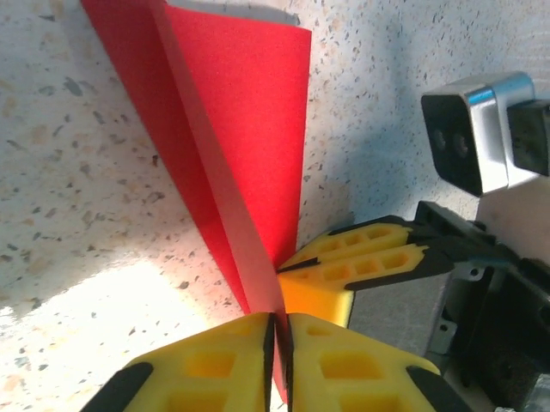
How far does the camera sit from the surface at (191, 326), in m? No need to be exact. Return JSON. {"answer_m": 0.13}
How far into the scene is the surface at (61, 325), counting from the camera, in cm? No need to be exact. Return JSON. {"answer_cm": 10}
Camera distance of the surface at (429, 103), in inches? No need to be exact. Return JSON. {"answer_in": 6}
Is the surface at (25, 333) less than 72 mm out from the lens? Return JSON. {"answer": false}
